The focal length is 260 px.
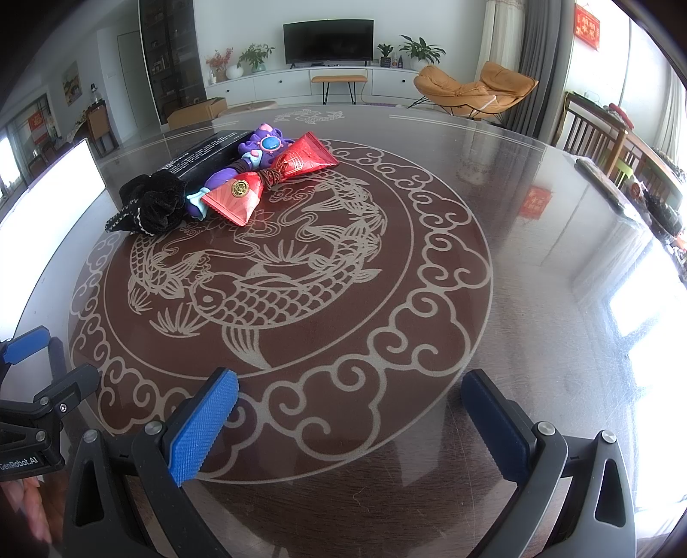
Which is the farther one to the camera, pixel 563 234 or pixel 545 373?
pixel 563 234

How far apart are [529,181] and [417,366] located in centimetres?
28.9

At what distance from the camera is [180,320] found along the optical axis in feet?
0.461

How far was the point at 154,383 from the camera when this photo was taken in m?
0.116

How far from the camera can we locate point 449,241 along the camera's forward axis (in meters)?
0.179

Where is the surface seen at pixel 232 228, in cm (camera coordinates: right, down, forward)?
(-9.0, -5.3, 18.9)

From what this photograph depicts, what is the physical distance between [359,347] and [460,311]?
2.49 inches

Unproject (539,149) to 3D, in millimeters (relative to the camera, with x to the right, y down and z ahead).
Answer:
(357, -273, 343)

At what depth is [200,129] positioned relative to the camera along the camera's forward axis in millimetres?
373

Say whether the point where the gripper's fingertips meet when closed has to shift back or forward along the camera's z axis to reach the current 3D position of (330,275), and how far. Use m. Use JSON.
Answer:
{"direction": "forward", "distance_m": 0.031}

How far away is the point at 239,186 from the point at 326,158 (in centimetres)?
9.1

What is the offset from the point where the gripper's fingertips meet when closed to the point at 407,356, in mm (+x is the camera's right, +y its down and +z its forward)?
(29, -5, 0)

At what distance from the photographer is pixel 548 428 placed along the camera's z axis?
0.061 m

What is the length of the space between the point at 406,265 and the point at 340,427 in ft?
0.342

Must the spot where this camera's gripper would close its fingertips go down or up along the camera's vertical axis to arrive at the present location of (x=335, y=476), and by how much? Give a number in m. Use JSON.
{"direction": "down", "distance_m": 0.042}

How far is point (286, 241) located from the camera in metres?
0.178

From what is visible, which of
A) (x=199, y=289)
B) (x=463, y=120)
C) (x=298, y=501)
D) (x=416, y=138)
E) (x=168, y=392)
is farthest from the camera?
(x=463, y=120)

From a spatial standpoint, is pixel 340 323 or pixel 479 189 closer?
pixel 340 323

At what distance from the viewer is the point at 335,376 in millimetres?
124

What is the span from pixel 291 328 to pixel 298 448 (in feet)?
0.206

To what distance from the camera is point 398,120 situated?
34.4 centimetres

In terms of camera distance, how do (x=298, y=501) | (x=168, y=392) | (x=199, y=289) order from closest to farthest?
(x=298, y=501)
(x=168, y=392)
(x=199, y=289)

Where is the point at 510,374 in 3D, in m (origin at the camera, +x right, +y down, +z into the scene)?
(0.089, 0.043, 0.121)

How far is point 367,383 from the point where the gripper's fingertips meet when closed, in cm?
1.2

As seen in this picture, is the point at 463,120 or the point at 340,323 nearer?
the point at 340,323

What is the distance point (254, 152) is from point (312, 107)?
27.8 cm

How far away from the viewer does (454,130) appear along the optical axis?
33.5 cm
